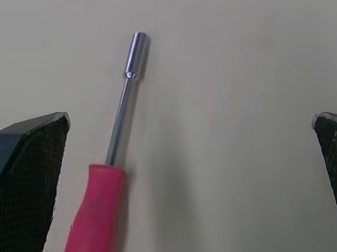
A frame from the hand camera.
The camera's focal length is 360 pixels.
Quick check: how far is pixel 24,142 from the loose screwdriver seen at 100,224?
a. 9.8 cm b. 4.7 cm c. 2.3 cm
a
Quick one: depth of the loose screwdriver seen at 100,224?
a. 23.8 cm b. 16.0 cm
b
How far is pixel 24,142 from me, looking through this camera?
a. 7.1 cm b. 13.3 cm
a
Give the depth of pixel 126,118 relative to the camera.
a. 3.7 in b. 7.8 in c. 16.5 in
b
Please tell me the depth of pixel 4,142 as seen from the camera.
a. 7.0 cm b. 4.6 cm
a
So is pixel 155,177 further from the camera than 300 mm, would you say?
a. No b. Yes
a
